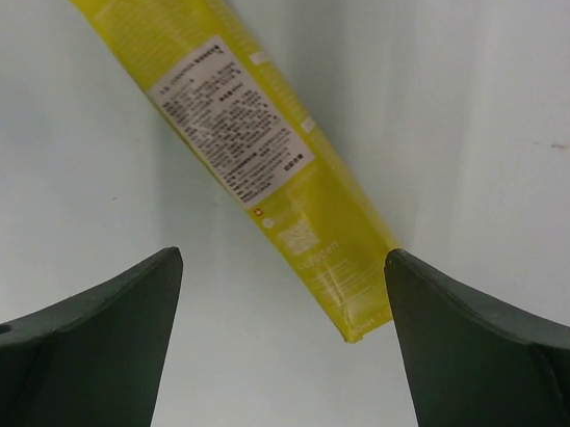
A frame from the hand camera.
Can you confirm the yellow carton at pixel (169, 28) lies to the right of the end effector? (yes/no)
no
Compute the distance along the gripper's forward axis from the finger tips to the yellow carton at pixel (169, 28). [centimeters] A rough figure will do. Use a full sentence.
In the gripper's forward direction, the gap from the tips to the yellow carton at pixel (169, 28) measures 5 cm.
